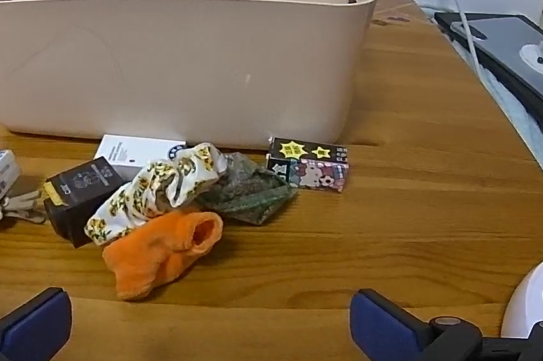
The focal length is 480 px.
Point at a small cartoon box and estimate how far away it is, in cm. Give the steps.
Pixel: (303, 163)
Edges: (266, 159), (348, 169)
Size in the image = sqrt((348 - 266)^2 + (169 - 159)^2) = 83 px
True size ≈ 5.2 cm
Distance = focal length * true size / size in the image = 480 * 5.2 / 83 = 30.1 cm
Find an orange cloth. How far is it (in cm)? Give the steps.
Pixel: (161, 249)
Edges: (115, 276), (220, 218)
Size in the image = sqrt((220 - 115)^2 + (276 - 218)^2) = 120 px
True size ≈ 6.1 cm
Distance = focal length * true size / size in the image = 480 * 6.1 / 120 = 24.4 cm
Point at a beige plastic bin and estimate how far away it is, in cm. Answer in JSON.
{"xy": [228, 39], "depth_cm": 26.9}
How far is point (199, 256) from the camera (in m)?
0.248
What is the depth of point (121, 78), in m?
0.297
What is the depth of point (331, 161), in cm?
29.8
